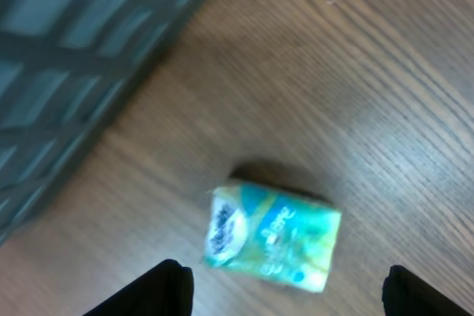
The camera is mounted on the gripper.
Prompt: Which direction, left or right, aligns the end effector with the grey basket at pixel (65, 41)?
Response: Left

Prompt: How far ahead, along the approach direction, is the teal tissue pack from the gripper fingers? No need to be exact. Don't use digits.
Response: Three inches

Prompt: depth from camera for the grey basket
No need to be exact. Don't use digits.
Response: Four inches

